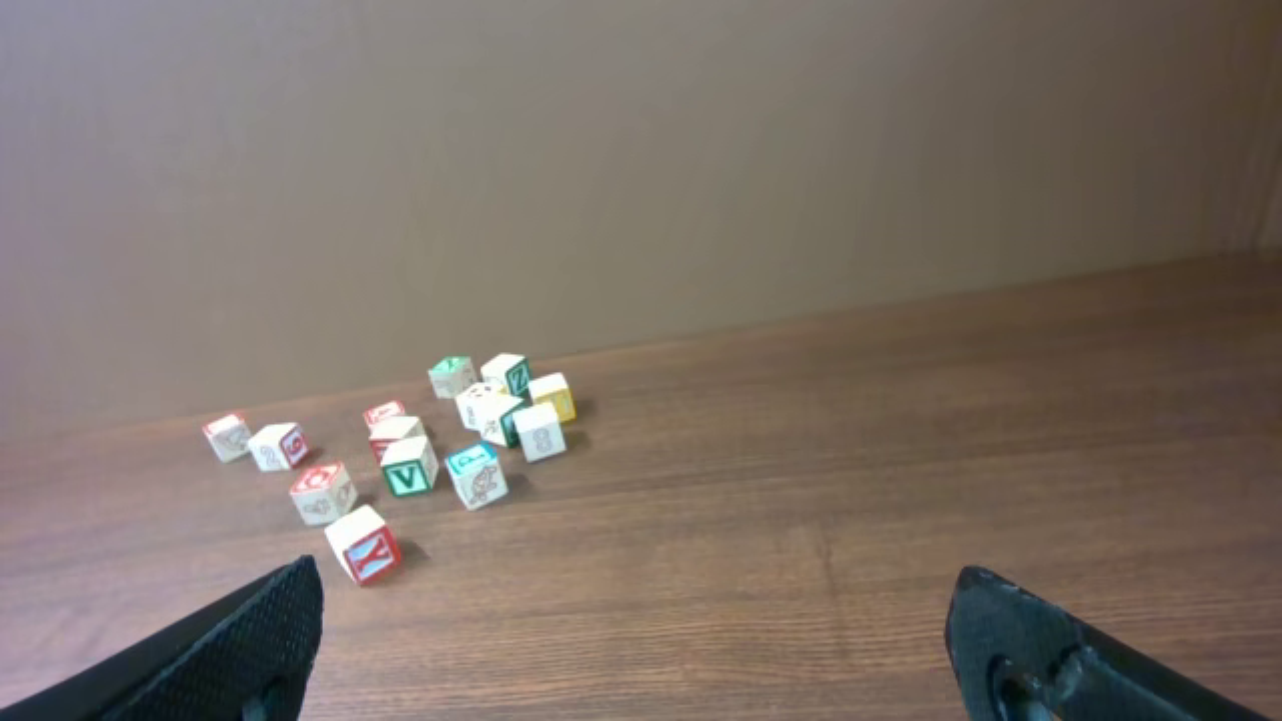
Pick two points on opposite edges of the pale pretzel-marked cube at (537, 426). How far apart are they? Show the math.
True size ≈ 3.7 cm
Edges: (532, 407), (546, 455)
Size in the image = √((546 − 532)² + (455 − 407)²) = 50 px
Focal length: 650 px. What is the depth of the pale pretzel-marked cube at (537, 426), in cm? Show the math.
Depth = focal length × true size / size in the image = 650 × 3.7 / 50 = 48.1 cm
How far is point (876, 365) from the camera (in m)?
0.516
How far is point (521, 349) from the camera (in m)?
0.656
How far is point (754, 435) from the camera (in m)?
0.458
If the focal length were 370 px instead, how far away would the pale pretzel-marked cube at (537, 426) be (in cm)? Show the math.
Depth = focal length × true size / size in the image = 370 × 3.7 / 50 = 27.4 cm
